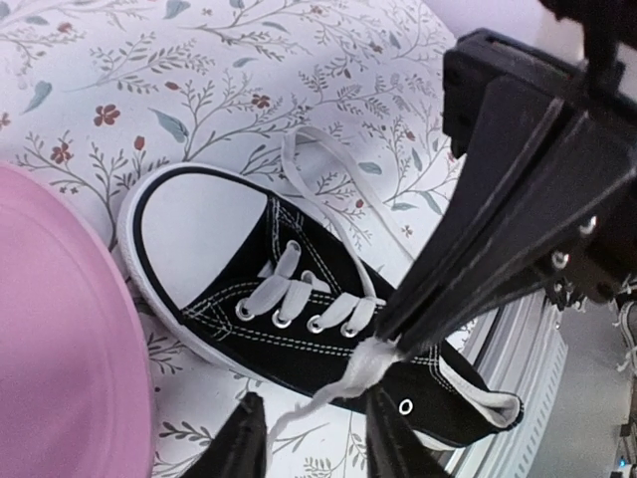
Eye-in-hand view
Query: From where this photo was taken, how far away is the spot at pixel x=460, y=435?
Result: Roughly 16.9 centimeters from the viewpoint.
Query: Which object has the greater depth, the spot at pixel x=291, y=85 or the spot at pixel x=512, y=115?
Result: It would be the spot at pixel x=291, y=85.
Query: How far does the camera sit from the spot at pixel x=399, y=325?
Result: I'd estimate 8.2 centimeters.
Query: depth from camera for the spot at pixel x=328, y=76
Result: It's 26.7 centimeters away.
